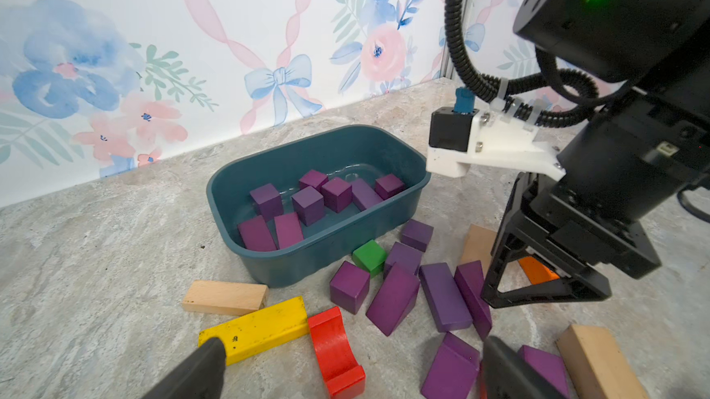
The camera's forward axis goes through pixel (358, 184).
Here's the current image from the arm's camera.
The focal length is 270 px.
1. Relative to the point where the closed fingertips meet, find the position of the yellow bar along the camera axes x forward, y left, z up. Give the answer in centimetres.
(13.8, 8.3, -6.1)
